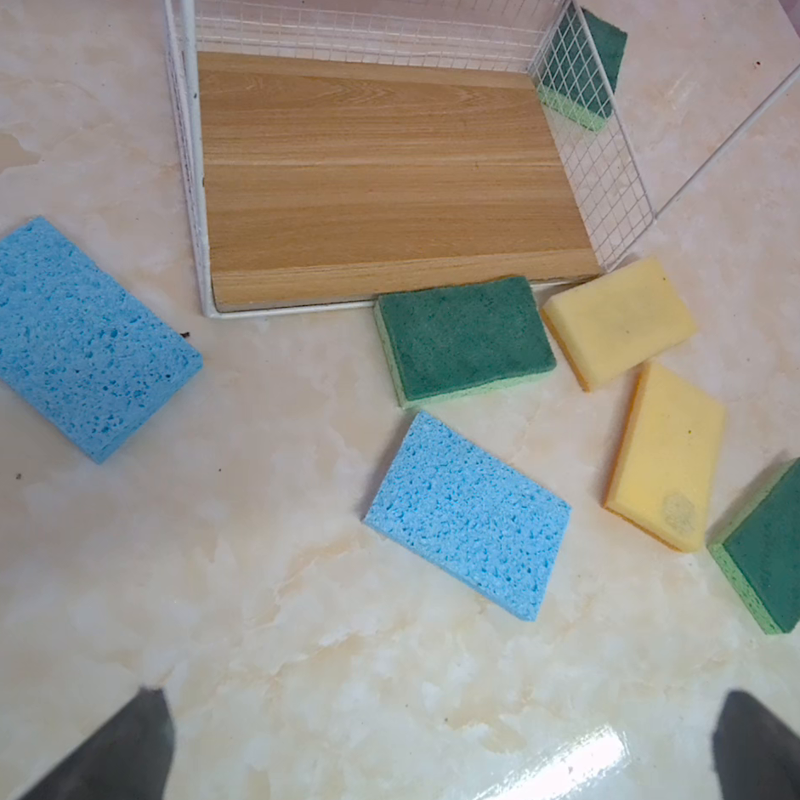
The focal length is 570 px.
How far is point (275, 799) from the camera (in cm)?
28.4
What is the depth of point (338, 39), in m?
0.457
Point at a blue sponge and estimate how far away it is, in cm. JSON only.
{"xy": [31, 307], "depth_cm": 30.9}
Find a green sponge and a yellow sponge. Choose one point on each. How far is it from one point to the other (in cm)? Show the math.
Green sponge: at (780, 548), depth ≈ 41.1 cm
Yellow sponge: at (621, 318), depth ≈ 43.6 cm
Gap in the image plane ≈ 19.1 cm
Depth gap = 43.6 − 41.1 = 2.5 cm
Distance = √(gap in the image plane² + depth gap²) = √(19.1² + 2.5²) = 19.3 cm
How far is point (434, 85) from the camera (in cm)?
46.4
